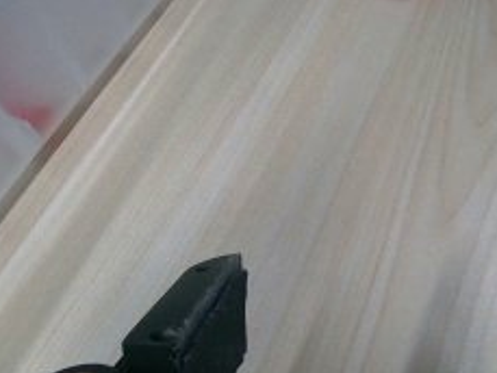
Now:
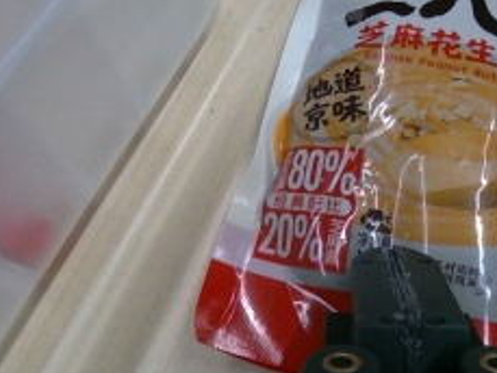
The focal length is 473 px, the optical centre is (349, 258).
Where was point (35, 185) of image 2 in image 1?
[43, 65]
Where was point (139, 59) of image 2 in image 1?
out of view
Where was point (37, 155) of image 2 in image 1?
[47, 39]
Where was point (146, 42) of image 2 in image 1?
out of view
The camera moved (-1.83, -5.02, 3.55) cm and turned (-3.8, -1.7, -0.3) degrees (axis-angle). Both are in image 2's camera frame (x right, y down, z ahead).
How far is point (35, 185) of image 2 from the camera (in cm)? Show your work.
In image 1: (43, 65)
Lens distortion: small
Without the rotation = (43, 65) rotated by (3.8, 1.7, 0.3) degrees = (55, 30)
Disparity in y = 30 - 185 = -155 px
Pixels from centre = 30 - 258 = -228 px
Depth = (focal length * move down - pixels from centre * move ahead) / disparity = (473 * (-5.02) - (-228) * 3.55) / (-155) = (-2374.46 - (-809.4)) / (-155) = -1565.06 / (-155) = 10.1 cm
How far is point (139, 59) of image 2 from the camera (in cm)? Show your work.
In image 1: out of view, so can't triangulate
Depth ~ 11.5 cm
